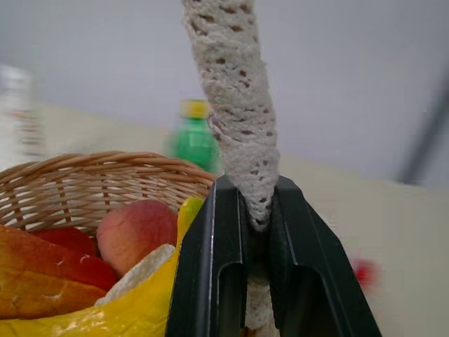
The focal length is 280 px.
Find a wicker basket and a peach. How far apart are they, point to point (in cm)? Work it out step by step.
Wicker basket: at (69, 189), depth ≈ 22.7 cm
Peach: at (137, 227), depth ≈ 19.9 cm
Offset in the image plane ≈ 7.0 cm
Depth offset = 22.7 - 19.9 = 2.8 cm
Total distance = sqrt(offset in the image plane^2 + depth offset^2) = sqrt(7.0^2 + 2.8^2) = 7.5 cm
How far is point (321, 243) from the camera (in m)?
0.061
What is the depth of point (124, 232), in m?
0.196
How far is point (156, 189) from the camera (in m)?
0.241
